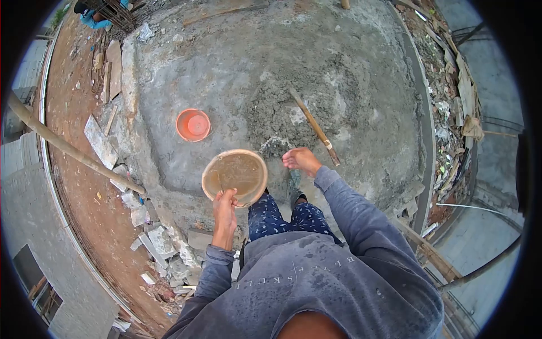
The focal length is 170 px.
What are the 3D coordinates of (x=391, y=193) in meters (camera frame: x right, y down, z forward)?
(1.439, 0.217, 1.598)

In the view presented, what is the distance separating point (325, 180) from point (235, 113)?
102.3 centimetres

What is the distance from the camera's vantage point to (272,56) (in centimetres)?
116.9

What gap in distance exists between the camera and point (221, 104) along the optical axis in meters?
1.241

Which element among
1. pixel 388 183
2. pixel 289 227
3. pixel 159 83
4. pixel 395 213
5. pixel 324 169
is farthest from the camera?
pixel 388 183

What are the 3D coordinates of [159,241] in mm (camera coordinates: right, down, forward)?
(-1067, 678, 1420)

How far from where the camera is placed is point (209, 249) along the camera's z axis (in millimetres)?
402

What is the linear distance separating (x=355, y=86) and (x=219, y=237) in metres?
1.416

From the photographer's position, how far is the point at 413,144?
1.535m

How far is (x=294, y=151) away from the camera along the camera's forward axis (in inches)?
21.89

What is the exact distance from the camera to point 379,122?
55.17 inches

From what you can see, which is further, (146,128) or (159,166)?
(159,166)

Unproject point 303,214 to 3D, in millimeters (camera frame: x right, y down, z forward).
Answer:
(175, 185, 779)

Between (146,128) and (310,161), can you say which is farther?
(146,128)

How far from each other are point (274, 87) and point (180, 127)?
760mm

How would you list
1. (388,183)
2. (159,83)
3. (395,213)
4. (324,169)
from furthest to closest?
(388,183) → (395,213) → (159,83) → (324,169)

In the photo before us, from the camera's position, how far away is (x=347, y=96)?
4.005 ft

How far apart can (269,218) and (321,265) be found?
0.397 metres

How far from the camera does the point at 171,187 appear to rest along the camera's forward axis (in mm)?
1333

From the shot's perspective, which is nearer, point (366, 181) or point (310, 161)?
point (310, 161)

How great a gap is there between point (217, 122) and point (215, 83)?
326mm

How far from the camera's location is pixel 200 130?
1289 mm

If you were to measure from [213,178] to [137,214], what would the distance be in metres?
1.499
